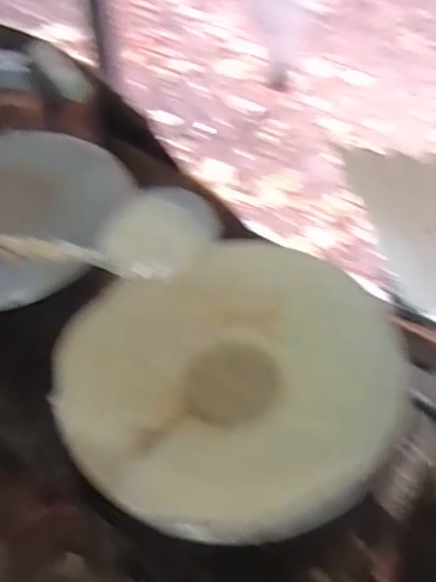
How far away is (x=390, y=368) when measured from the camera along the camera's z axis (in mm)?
651

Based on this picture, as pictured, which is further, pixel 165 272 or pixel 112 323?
pixel 112 323

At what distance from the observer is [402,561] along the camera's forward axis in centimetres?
117.5

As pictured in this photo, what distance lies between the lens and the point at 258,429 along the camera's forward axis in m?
0.60

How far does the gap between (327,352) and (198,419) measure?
0.17 metres

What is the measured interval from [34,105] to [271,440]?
3.270ft

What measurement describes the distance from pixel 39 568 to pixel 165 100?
7.110ft

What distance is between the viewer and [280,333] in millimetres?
687

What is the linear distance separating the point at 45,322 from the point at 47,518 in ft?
2.26

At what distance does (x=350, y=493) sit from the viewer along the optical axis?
1.776ft

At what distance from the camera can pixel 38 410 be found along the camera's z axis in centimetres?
96.5

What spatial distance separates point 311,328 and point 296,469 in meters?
0.18

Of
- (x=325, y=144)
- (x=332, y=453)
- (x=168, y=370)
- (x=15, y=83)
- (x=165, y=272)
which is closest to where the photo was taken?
(x=165, y=272)

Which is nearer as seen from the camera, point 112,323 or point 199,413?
point 199,413

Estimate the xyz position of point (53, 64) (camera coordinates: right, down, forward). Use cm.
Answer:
(-35.3, -48.9, 123.6)

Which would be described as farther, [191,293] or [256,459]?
[191,293]

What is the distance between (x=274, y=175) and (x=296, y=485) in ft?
5.59

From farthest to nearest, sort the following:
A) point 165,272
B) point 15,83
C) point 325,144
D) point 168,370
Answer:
1. point 325,144
2. point 15,83
3. point 168,370
4. point 165,272

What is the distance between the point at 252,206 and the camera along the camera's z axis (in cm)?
213.5

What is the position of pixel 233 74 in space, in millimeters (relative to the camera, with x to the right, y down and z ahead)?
(79, -1076, 2794)

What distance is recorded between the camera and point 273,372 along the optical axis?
626mm

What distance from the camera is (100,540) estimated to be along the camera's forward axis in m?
1.30

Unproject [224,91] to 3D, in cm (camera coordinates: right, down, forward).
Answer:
(3.4, -96.3, 271.1)
